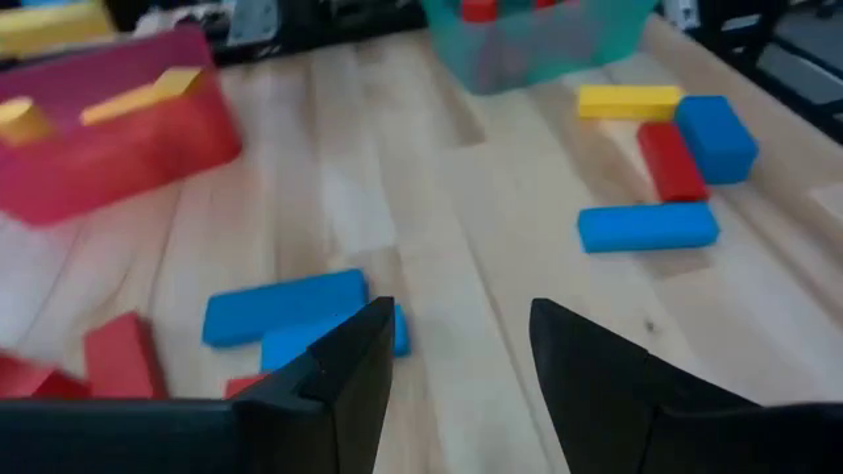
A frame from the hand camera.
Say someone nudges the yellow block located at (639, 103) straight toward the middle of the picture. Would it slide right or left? left
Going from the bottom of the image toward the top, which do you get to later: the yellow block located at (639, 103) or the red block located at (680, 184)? the yellow block
